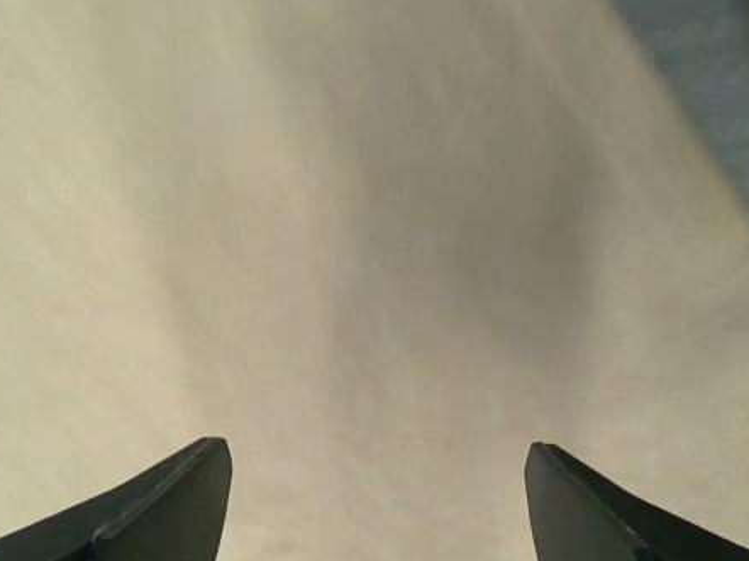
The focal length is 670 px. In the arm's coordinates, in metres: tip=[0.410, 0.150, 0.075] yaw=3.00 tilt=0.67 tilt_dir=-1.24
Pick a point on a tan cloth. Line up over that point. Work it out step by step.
Tan cloth: at (385, 227)
Going straight down, the gripper lands at: (445, 378)
Error right in the image ~ -0.020 m
Error up in the image ~ 0.045 m
Image right, in the arm's axes = (cos(yaw), sin(yaw)) = (cos(3.00), sin(3.00)) = (-0.990, 0.141)
Image up, in the arm's axes = (-sin(yaw), cos(yaw)) = (-0.141, -0.990)
Move = error right * image right + error up * image up = -0.020 * (-0.990, 0.141) + 0.045 * (-0.141, -0.990) = (0.013, -0.047) m
New position = tip + move = (0.410, 0.150) + (0.013, -0.047) = (0.423, 0.103) m
Length of the move = sqrt(0.013**2 + (-0.047)**2) = 0.049 m
Lined up before moving (within 0.02 m)? 0.049 >= 0.02, so no
